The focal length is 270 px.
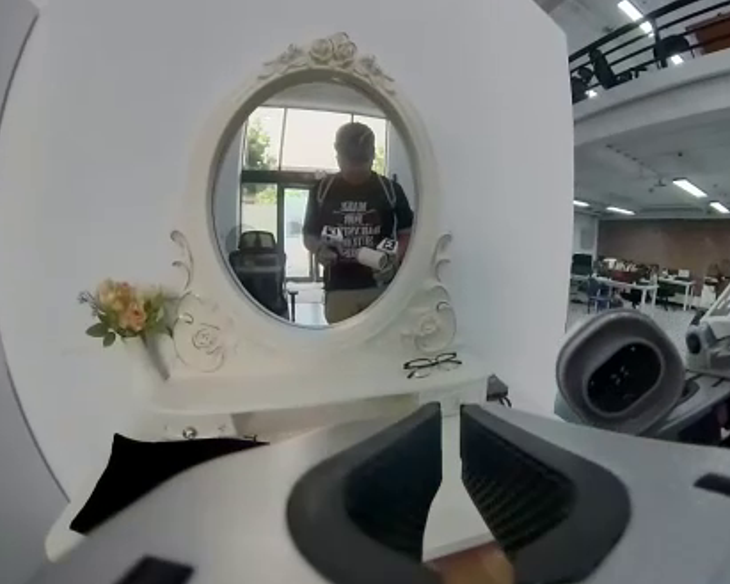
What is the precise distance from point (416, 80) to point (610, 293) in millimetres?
5773

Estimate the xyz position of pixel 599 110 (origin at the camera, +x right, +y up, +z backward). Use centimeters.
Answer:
(226.4, 190.5, -169.6)

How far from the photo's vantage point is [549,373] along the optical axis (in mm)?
763

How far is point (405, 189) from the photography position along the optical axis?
0.592 meters

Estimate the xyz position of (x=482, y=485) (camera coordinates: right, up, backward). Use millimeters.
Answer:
(39, -74, -82)

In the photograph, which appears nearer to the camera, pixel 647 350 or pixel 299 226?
pixel 647 350

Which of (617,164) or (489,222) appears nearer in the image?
(489,222)

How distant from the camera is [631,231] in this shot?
11.950 ft

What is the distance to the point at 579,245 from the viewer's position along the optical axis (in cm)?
393.5

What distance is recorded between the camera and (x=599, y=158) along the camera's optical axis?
90.13 inches

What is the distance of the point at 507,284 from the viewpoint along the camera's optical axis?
66.8 centimetres

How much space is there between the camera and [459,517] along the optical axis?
1.120 feet

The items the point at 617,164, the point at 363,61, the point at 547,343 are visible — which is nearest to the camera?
the point at 363,61

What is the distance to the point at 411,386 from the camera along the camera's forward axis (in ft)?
1.786

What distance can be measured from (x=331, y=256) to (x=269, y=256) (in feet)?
0.436

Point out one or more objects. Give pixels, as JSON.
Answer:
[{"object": "oval mirror", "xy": [318, 219]}]

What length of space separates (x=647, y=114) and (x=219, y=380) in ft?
11.010

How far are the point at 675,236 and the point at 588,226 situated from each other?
186.8 cm
